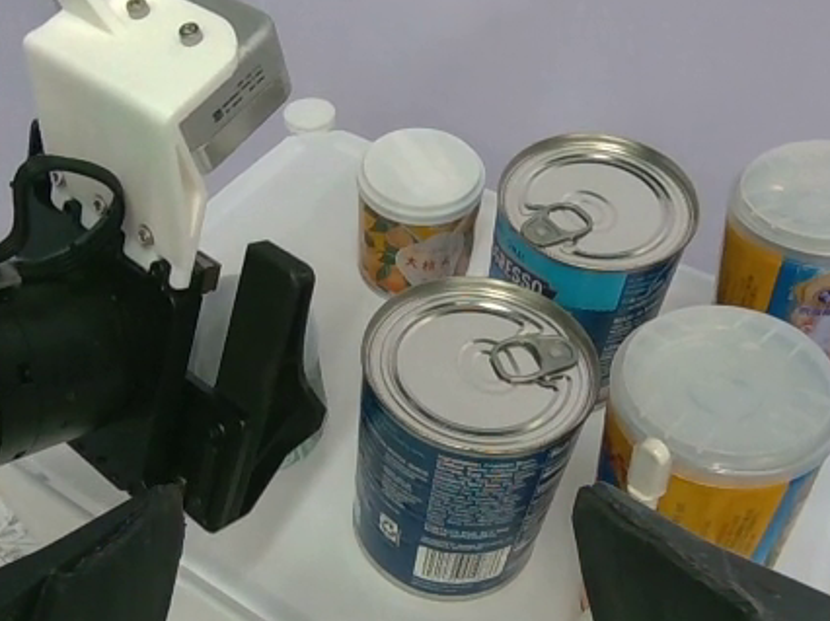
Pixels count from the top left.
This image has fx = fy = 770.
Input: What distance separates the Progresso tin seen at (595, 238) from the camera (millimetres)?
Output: 319 millimetres
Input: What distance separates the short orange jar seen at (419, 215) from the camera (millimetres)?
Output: 378 millimetres
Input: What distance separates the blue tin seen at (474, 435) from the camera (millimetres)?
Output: 255 millimetres
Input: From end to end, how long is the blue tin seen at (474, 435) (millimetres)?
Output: 131 millimetres
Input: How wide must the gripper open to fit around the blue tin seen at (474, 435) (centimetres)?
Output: 7.8 centimetres
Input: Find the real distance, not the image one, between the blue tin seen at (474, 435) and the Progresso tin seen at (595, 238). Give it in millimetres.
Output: 118 millimetres
